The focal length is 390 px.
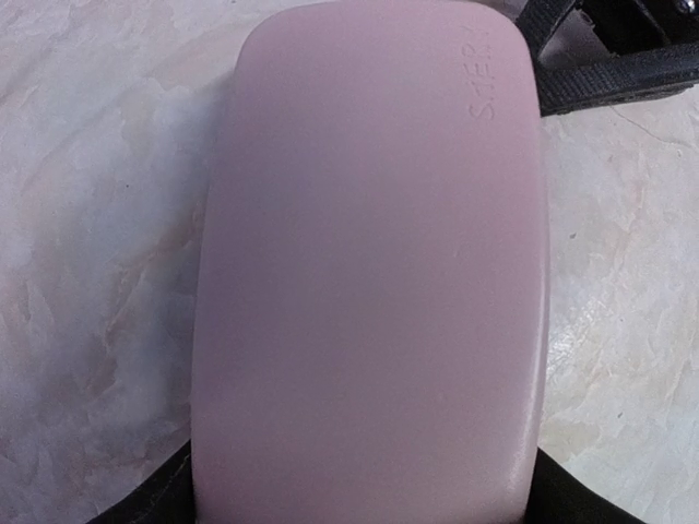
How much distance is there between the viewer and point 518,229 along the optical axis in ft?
0.231

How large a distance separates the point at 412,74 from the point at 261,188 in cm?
4.1

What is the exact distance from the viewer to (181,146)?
11.5 cm

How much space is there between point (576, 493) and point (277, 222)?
8.2 cm

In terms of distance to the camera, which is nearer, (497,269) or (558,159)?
(497,269)

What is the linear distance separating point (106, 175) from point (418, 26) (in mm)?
109

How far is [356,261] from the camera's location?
7.2cm

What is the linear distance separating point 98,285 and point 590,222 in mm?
165

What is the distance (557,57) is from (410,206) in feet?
0.358

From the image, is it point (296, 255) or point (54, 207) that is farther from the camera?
point (54, 207)

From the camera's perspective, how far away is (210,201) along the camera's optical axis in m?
0.079

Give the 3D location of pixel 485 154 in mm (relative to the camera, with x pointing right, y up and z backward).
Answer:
(27, 22, -73)

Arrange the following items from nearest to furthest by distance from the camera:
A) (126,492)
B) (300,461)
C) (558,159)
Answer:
(300,461)
(126,492)
(558,159)

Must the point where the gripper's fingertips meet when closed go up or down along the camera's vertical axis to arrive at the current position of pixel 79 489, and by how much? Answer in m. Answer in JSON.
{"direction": "down", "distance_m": 0.028}

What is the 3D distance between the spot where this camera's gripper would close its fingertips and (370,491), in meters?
0.031

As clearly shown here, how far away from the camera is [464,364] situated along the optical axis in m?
0.067

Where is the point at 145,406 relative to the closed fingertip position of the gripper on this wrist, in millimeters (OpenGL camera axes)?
(-64, 7, -6)

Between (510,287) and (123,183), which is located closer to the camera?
(510,287)

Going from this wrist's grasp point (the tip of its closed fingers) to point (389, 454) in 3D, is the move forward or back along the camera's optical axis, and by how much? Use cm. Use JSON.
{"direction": "back", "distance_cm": 2.9}

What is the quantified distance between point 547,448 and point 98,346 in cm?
14.6

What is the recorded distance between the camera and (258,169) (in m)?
0.078

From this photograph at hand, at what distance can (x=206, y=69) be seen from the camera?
0.394 feet

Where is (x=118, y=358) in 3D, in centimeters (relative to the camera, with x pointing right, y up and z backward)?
(-7.2, -3.0, -10.3)

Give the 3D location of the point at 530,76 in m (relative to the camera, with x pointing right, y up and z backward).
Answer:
(0.042, 0.044, -0.077)

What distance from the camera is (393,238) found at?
0.072 m

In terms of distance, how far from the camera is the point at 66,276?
106 mm

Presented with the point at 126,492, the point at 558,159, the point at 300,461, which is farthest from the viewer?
the point at 558,159
